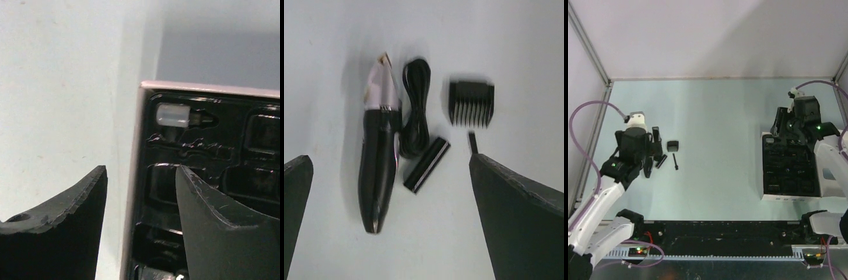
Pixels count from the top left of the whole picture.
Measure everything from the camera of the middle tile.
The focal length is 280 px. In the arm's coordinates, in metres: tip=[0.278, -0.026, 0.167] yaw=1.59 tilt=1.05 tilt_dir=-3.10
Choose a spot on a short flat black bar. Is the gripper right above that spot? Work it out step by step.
Short flat black bar: pixel (427, 165)
Going straight down, the gripper lands at: (396, 169)
Error right in the picture ≈ 0.031 m
Error up in the picture ≈ 0.004 m
Picture right, in the arm's axes = (cos(yaw), sin(yaw)) = (cos(1.59), sin(1.59)) = (-0.019, 1.000)
Picture up, in the arm's axes = (-sin(yaw), cos(yaw)) = (-1.000, -0.019)
Move = error right * picture right + error up * picture up = 0.031 * (-0.019, 1.000) + 0.004 * (-1.000, -0.019) = (-0.005, 0.031) m
Goal = tip + move = (0.278, -0.026) + (-0.005, 0.031) = (0.273, 0.005) m
Distance to move = sqrt((-0.005)^2 + 0.031^2) = 0.031 m
Lined up (within 0.02 m)? 0.031 >= 0.02, so no
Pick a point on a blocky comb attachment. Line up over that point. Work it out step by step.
Blocky comb attachment: pixel (470, 104)
Going straight down, the gripper lands at: (396, 169)
Error right in the picture ≈ 0.080 m
Error up in the picture ≈ 0.070 m
Picture right, in the arm's axes = (cos(yaw), sin(yaw)) = (cos(1.59), sin(1.59)) = (-0.019, 1.000)
Picture up, in the arm's axes = (-sin(yaw), cos(yaw)) = (-1.000, -0.019)
Move = error right * picture right + error up * picture up = 0.080 * (-0.019, 1.000) + 0.070 * (-1.000, -0.019) = (-0.072, 0.079) m
Goal = tip + move = (0.278, -0.026) + (-0.072, 0.079) = (0.206, 0.053) m
Distance to move = sqrt((-0.072)^2 + 0.079^2) = 0.107 m
Lined up before the move (within 0.02 m)? 0.107 >= 0.02, so no
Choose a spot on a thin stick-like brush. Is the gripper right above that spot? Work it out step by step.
Thin stick-like brush: pixel (472, 141)
Going straight down, the gripper lands at: (396, 169)
Error right in the picture ≈ 0.083 m
Error up in the picture ≈ 0.029 m
Picture right, in the arm's axes = (cos(yaw), sin(yaw)) = (cos(1.59), sin(1.59)) = (-0.019, 1.000)
Picture up, in the arm's axes = (-sin(yaw), cos(yaw)) = (-1.000, -0.019)
Move = error right * picture right + error up * picture up = 0.083 * (-0.019, 1.000) + 0.029 * (-1.000, -0.019) = (-0.031, 0.082) m
Goal = tip + move = (0.278, -0.026) + (-0.031, 0.082) = (0.247, 0.056) m
Distance to move = sqrt((-0.031)^2 + 0.082^2) = 0.088 m
Lined up (within 0.02 m)? 0.088 >= 0.02, so no
